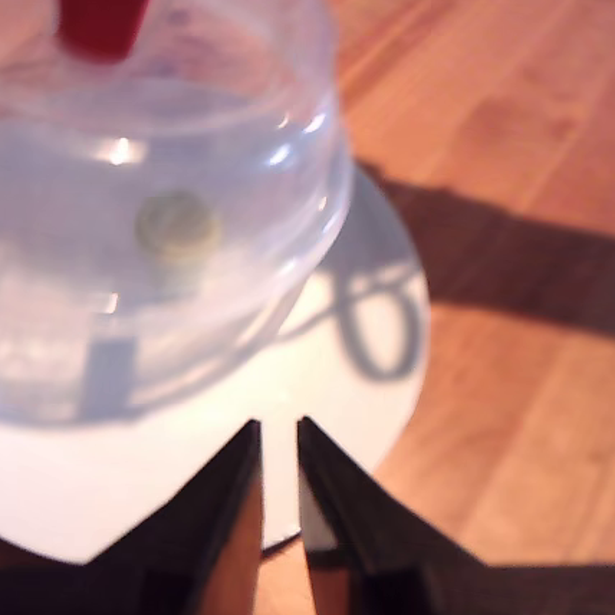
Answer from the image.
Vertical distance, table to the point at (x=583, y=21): 0.0 cm
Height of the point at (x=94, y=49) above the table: 9.4 cm
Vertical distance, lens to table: 22.8 cm
